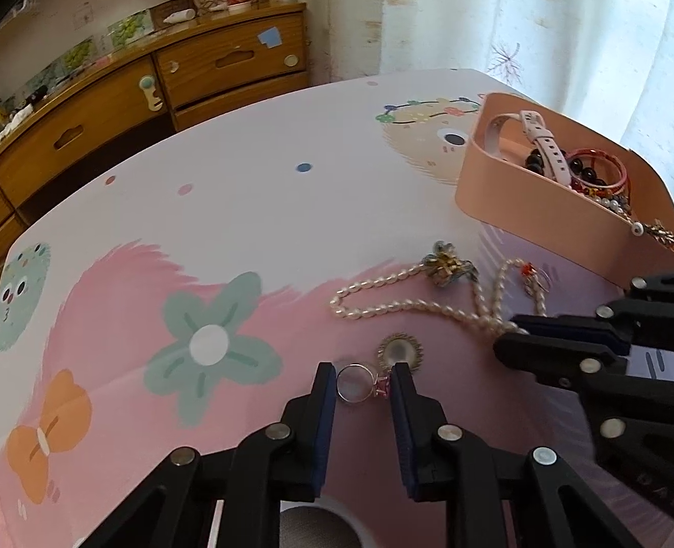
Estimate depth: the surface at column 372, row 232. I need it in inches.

~6.9 in.

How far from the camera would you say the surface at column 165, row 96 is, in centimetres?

~54.0 cm.

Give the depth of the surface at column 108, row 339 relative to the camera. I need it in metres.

~0.143 m.

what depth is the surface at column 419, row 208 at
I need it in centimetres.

~18.6 cm.

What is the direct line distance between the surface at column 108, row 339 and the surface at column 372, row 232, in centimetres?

~16.7 cm.

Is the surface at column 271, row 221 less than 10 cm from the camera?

No.

